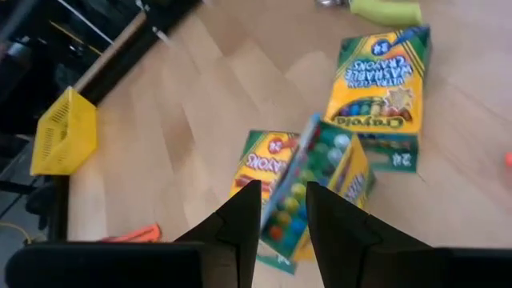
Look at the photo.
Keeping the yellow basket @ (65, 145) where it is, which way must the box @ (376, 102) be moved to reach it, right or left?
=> left
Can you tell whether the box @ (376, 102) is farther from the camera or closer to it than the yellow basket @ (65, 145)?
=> closer
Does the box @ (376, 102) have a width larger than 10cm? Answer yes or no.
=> no
